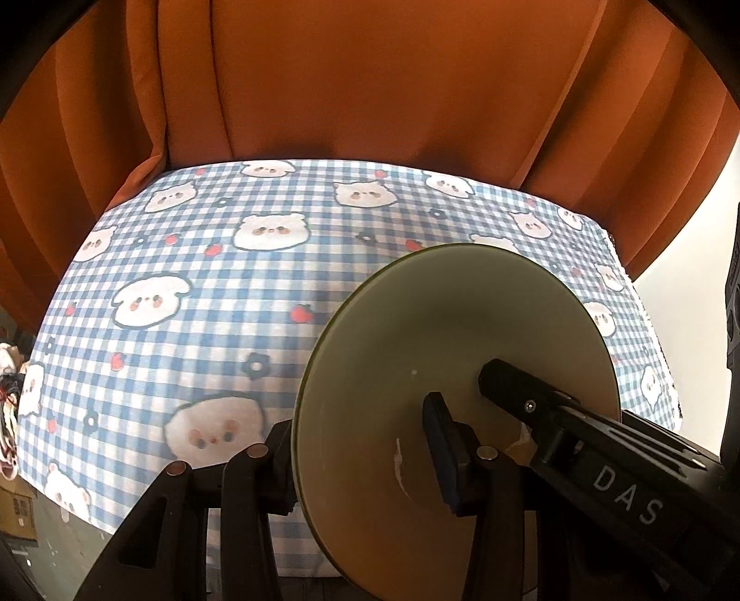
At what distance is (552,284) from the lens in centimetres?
9.6

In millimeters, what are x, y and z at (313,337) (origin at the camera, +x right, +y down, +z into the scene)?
(-59, 14, 276)

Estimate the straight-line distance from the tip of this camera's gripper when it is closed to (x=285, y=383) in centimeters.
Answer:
14.1

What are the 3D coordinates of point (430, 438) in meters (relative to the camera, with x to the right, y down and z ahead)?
(0.020, 0.040, 0.092)

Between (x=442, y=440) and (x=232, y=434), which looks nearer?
(x=442, y=440)

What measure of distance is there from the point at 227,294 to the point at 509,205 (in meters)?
0.538

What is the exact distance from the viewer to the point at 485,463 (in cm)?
6.9

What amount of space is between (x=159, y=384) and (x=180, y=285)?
0.402 ft

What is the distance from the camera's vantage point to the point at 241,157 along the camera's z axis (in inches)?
16.98

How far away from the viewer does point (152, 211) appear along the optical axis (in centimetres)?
33.5

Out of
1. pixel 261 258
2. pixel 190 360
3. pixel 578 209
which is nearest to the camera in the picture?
pixel 190 360

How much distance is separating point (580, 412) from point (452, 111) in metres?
0.515

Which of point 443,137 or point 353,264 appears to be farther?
point 443,137

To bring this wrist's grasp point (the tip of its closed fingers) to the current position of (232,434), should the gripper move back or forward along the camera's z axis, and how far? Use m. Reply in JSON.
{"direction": "forward", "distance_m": 0.081}

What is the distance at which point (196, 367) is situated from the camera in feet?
0.769

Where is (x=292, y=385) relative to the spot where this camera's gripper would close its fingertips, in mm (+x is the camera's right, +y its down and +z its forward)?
(-72, 21, 116)

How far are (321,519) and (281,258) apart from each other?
30.2 centimetres

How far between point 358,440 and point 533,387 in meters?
0.068

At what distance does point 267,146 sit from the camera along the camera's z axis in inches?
16.63

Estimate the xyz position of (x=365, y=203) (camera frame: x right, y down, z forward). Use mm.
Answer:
(-11, -182, 407)

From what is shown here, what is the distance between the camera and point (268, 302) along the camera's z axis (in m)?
0.287

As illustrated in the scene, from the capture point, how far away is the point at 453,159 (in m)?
0.478

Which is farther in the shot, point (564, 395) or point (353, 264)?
point (353, 264)

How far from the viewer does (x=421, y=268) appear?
3.59 inches

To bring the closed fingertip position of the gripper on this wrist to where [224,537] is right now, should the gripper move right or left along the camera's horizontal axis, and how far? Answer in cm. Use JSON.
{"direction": "left", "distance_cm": 3.2}

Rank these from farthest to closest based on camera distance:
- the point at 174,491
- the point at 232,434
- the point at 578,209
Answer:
1. the point at 578,209
2. the point at 232,434
3. the point at 174,491

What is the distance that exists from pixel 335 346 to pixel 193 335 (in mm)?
242
